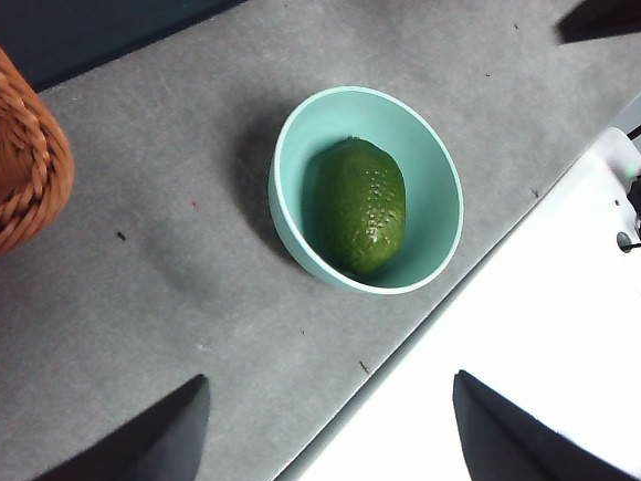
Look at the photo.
Say someone nudges the wicker basket at (21, 155) straight toward the middle of the picture. Would it slide right or left?
Answer:
Right.
Suppose two grippers wait at opposite side edges of the image. Which one, right or left, has the shorter reach to the wicker basket at (21, 155)?
Answer:
Left.
